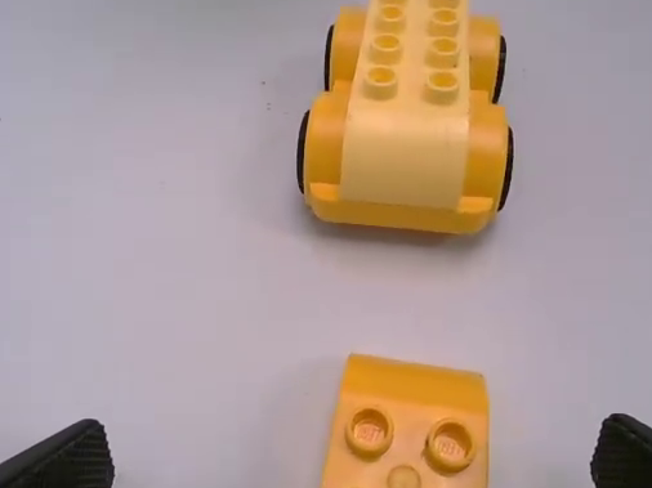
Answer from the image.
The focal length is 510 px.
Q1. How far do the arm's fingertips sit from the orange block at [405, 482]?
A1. 1.2 cm

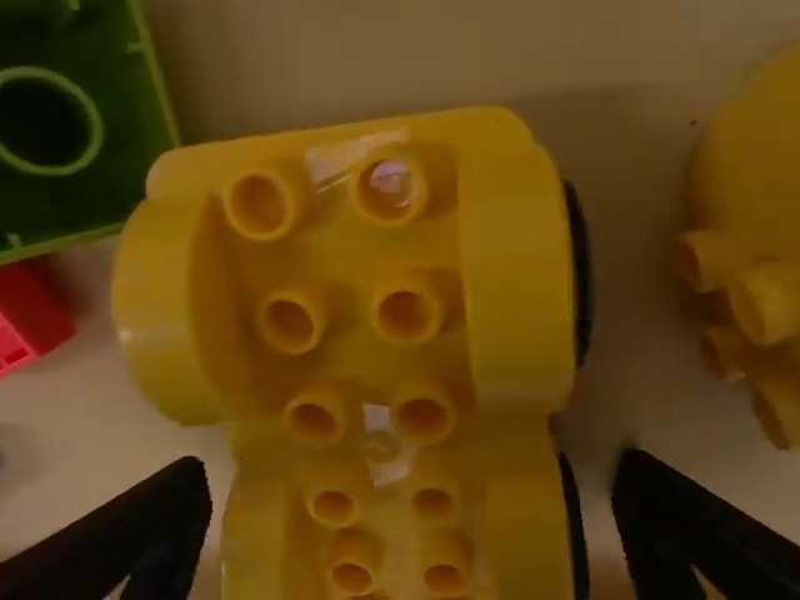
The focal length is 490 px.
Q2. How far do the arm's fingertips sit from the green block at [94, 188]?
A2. 7.4 cm

